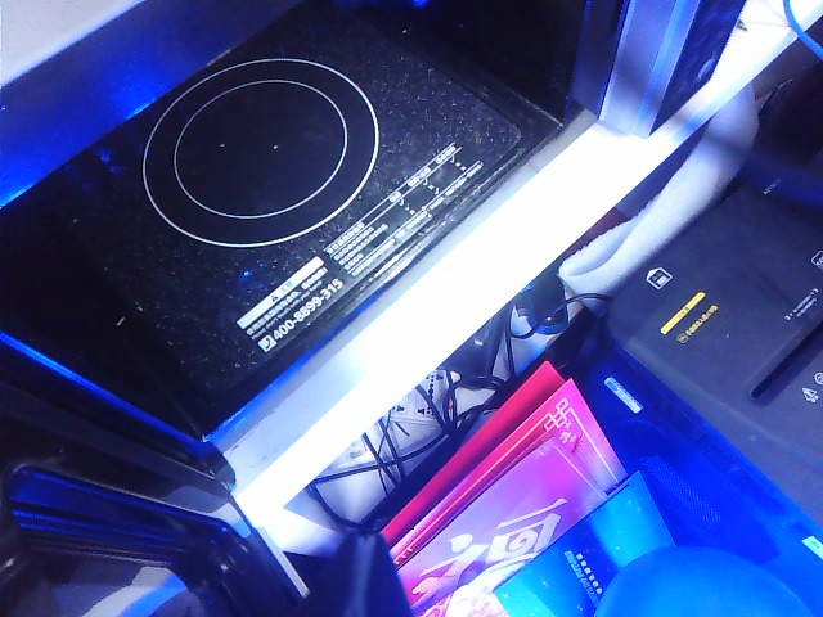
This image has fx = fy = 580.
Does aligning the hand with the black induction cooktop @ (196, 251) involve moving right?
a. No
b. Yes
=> a.
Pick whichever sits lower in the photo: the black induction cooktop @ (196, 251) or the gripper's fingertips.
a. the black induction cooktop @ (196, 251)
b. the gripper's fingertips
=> b.
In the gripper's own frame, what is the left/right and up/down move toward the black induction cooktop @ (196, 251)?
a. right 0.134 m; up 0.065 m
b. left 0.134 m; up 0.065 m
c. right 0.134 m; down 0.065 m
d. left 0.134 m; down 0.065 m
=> d.
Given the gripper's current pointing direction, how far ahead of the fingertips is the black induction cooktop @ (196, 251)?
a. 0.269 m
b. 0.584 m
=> a.
